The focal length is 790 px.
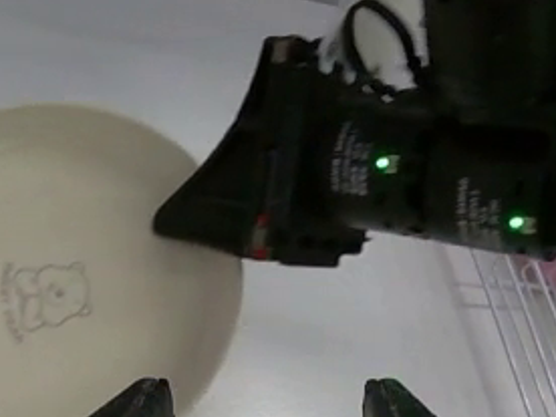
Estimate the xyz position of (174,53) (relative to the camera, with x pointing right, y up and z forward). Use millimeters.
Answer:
(-80, 118, 628)

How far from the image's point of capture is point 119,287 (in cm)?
41.8

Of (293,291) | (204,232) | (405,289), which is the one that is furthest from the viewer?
(405,289)

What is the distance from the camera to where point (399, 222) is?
12.70 inches

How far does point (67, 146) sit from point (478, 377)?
325mm

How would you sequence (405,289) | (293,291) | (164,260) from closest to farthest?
(164,260) → (293,291) → (405,289)

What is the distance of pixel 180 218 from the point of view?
39.7 cm

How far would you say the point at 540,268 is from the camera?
0.667 metres

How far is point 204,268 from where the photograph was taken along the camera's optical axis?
0.413 meters

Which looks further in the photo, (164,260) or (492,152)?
(164,260)

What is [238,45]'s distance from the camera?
67.2 cm

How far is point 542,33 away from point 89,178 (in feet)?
0.849

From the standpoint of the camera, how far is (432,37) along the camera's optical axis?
272 millimetres

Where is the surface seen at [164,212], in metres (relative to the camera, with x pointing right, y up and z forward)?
(-0.058, -0.003, 0.406)

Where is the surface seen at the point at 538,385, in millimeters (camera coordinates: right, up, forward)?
(197, -133, 578)

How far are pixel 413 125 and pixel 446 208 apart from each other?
3.5cm

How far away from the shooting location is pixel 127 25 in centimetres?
62.4

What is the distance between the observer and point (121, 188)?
0.427 m

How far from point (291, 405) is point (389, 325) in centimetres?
11.3

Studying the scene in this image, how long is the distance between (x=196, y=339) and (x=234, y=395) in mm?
69

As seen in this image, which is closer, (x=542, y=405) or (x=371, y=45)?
(x=371, y=45)

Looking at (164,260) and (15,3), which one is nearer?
(164,260)

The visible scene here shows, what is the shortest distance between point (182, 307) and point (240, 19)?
13.96 inches
